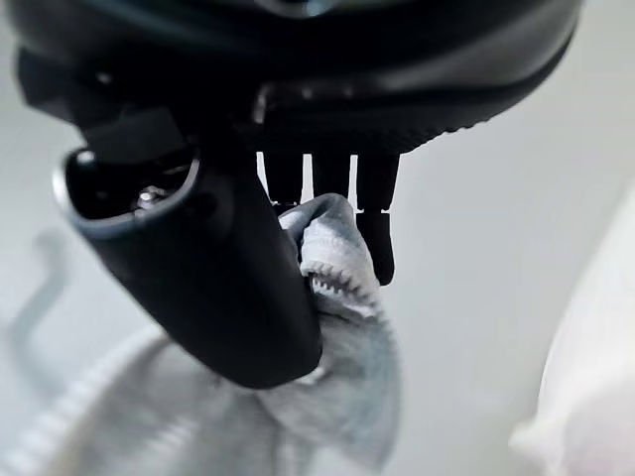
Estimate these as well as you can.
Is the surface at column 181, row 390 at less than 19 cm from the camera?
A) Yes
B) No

A)

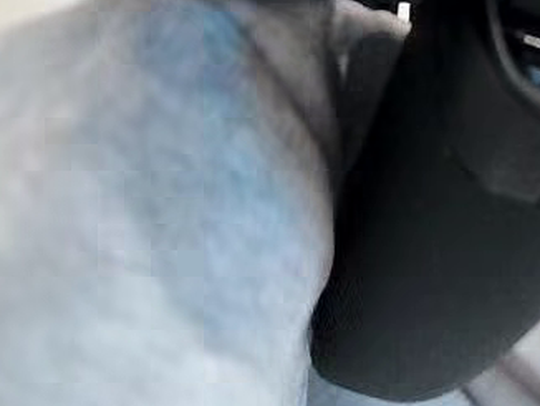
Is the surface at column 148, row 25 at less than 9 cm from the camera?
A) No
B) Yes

B)

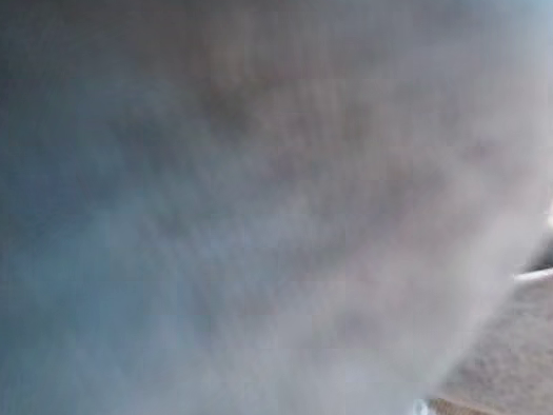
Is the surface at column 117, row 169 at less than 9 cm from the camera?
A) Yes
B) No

A)

